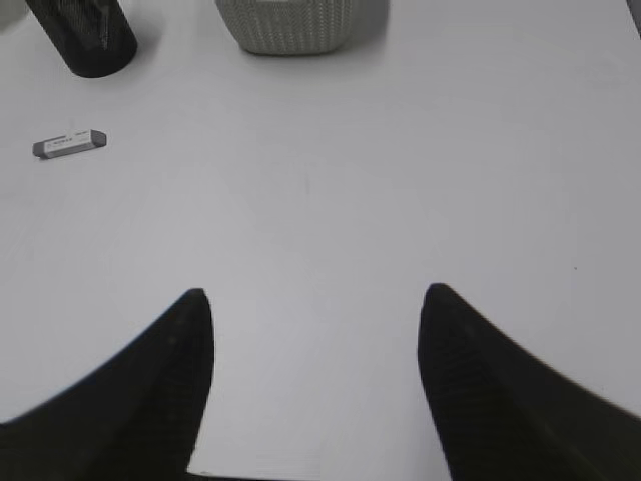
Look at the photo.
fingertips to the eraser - 0.42m
